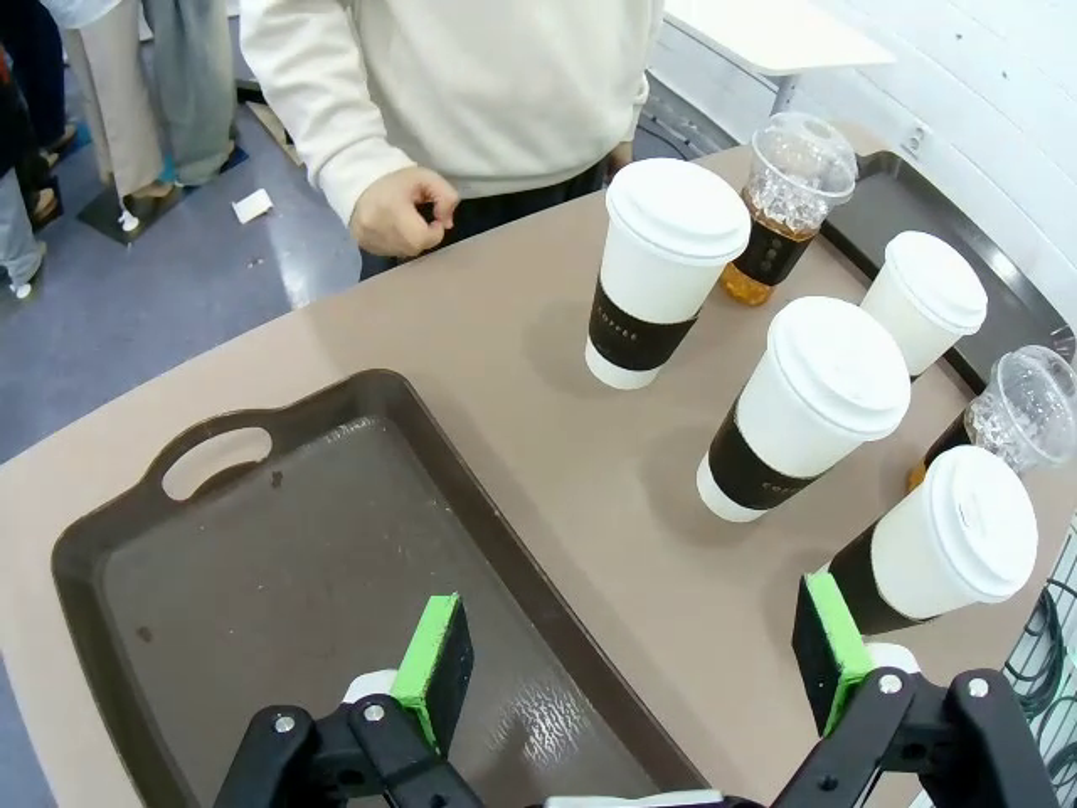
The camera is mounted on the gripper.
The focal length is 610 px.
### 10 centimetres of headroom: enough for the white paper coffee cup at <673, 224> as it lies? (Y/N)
N

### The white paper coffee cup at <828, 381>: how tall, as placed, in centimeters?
The white paper coffee cup at <828, 381> rises 16.9 centimetres from the work surface.

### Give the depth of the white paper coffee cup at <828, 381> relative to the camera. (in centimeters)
The distance from the camera to the white paper coffee cup at <828, 381> is 27.4 centimetres.

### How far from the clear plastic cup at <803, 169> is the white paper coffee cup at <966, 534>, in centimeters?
A straight line from the white paper coffee cup at <966, 534> to the clear plastic cup at <803, 169> would be 29.7 centimetres long.

